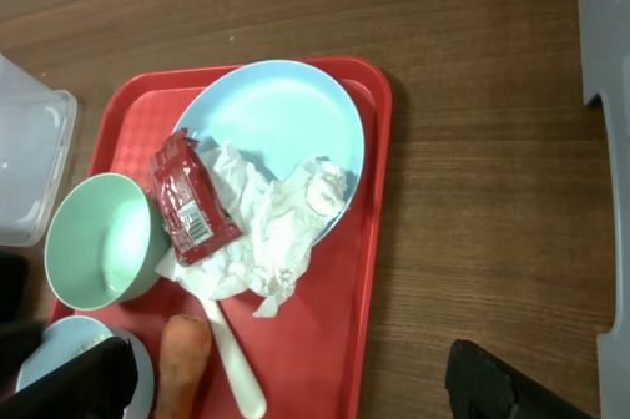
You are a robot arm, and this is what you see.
Along the camera's viewing axis, the red tray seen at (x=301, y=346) is 304 mm out.
To bring the tool in line with the red wrapper, nudge it left.
The side of the gripper that the pale blue plate seen at (x=276, y=109) is on is the left.
On the wrist cam picture, the pale blue plate seen at (x=276, y=109) is away from where the fingers aim, vertically, by 3 mm up.
